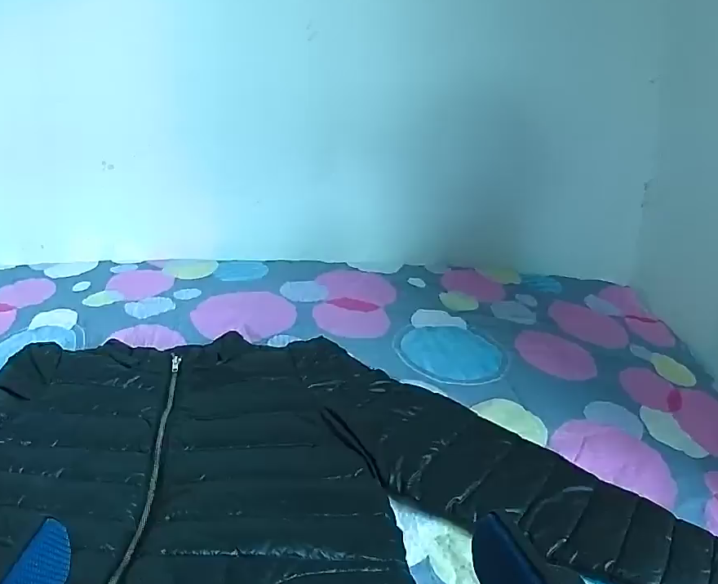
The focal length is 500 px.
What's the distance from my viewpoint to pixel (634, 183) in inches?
approx. 37.8 inches

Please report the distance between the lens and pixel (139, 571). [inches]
approx. 10.4 inches

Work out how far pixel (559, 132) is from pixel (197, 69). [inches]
approx. 26.9 inches

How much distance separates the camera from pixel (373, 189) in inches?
approx. 36.0 inches

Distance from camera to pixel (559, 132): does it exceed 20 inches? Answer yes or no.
yes

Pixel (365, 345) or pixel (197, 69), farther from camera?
pixel (197, 69)

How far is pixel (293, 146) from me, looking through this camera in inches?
approx. 34.1 inches

